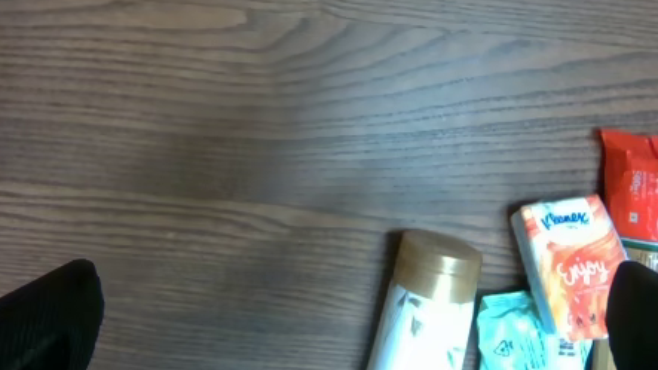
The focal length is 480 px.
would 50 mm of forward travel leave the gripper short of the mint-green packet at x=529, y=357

Yes

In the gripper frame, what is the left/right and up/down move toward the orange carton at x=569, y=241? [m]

The in-plane displacement from the gripper axis to the orange carton at x=569, y=241 amounts to 0.130 m right and 0.115 m down.

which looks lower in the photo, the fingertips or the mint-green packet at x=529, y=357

The mint-green packet at x=529, y=357 is lower in the photo.

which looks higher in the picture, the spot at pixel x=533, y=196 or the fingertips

The spot at pixel x=533, y=196 is higher in the picture.

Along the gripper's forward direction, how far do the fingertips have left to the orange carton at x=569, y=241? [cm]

The forward distance from the fingertips along the gripper's pointing direction to the orange carton at x=569, y=241 is 14.9 cm.

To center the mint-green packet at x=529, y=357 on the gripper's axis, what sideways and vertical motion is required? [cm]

Aligning the claw with the mint-green packet at x=529, y=357 in gripper coordinates takes 10.7 cm right and 17.6 cm down.

